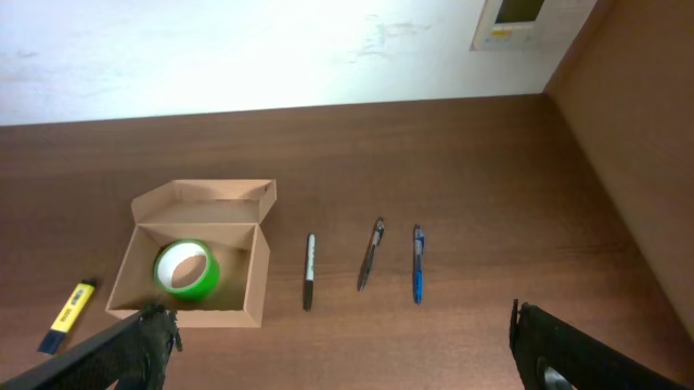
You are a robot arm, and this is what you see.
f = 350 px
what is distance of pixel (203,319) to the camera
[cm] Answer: 50.5 cm
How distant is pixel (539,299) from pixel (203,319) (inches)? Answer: 20.8 in
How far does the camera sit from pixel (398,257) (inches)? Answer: 24.3 in
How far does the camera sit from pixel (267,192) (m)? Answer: 0.626 m
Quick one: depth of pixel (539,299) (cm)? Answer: 57.4 cm
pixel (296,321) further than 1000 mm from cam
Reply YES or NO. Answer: NO
